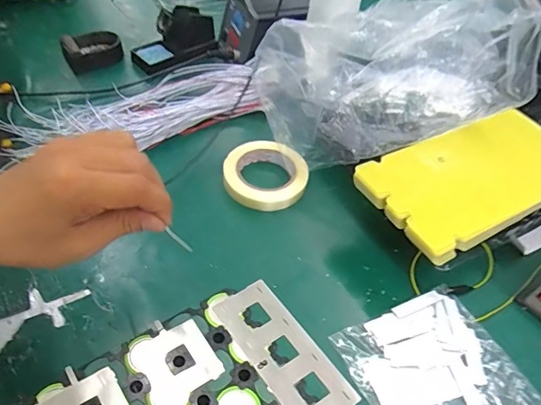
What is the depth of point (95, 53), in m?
0.791
